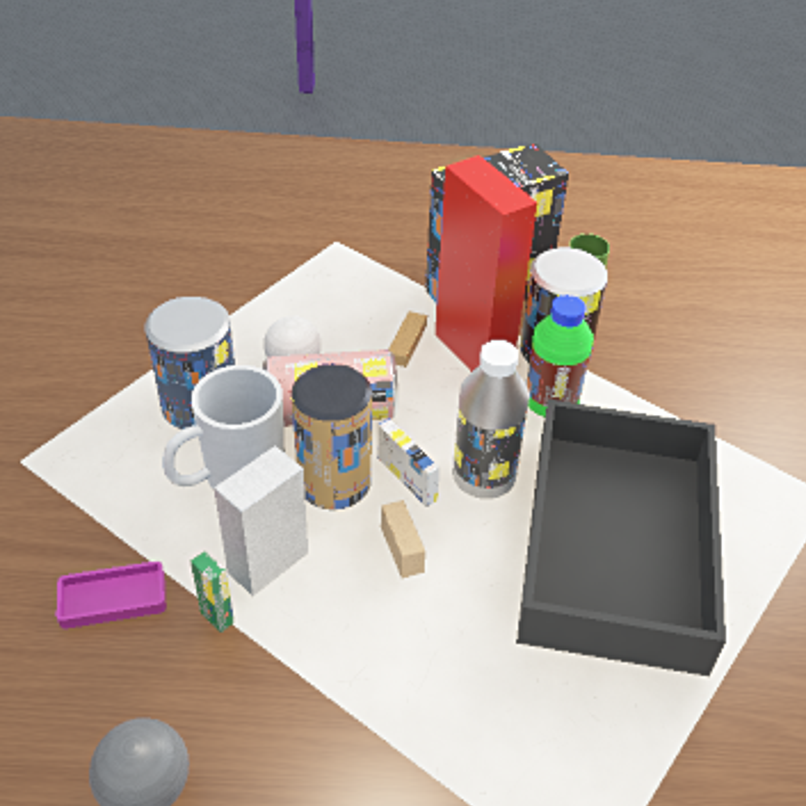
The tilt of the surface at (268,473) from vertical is 89°.
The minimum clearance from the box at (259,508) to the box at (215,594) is 2.5 cm.
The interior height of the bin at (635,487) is 4.5 cm.
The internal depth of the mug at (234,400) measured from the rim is 9.4 cm.
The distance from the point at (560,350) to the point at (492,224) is 13.2 cm.
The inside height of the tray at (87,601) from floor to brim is 0.9 cm.
